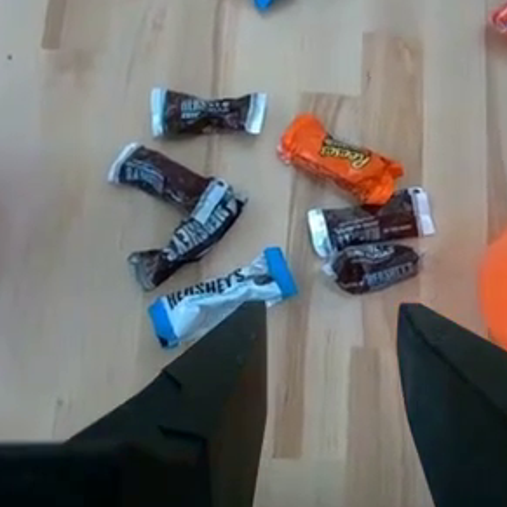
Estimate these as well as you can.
Question: Which border of the frame, left or right, lies nearest the dark brown wrapper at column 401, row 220?
Answer: right

Question: A card covers exactly one half of the image, left or right. Which half must it be if the dark brown candy bar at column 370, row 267 is showing?
Answer: left

